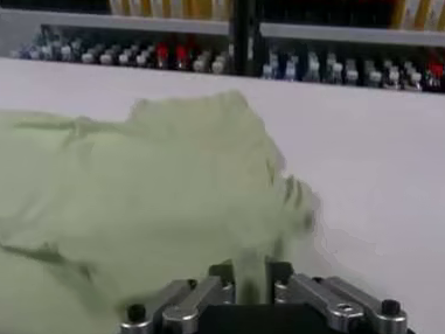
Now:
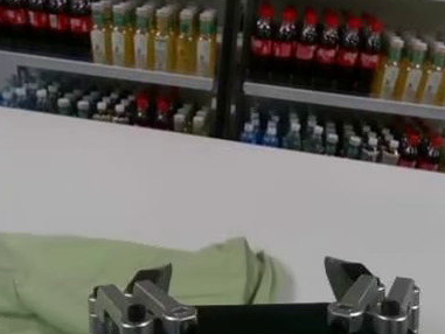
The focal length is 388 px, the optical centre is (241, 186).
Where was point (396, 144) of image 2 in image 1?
[418, 77]
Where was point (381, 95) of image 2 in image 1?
[402, 26]
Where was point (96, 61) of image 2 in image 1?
[114, 13]
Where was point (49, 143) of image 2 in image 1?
[78, 90]
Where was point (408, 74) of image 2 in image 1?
[430, 1]
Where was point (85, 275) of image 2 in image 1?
[118, 193]
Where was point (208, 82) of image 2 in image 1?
[224, 26]
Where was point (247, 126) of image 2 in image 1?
[265, 69]
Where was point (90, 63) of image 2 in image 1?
[108, 16]
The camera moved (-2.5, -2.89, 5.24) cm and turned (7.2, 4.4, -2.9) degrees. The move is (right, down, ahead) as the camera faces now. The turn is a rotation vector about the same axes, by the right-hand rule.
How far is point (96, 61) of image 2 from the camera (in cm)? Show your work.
Match in image 1: (114, 13)
Lens distortion: small
Without the rotation = (114, 13) rotated by (-7.2, -4.4, 2.9) degrees = (95, 58)
Disparity in y = 58 − 61 = -3 px, too small to triangulate
Estimated depth ≈ 133.8 cm
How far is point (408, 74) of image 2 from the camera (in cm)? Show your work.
Match in image 1: (430, 1)
Lens distortion: small
Without the rotation = (430, 1) rotated by (-7.2, -4.4, 2.9) degrees = (394, 71)
Disparity in x = 394 − 408 = -14 px
Pixels from centre = 394 − 241 = 153 px
Depth = (focal length × move right − pixels from centre × move ahead) / disparity = (388 × (-2.5) − 153 × 5.24) / (-14) = (-970 − 801.72) / (-14) = -1771.72 / (-14) = 126.6 cm
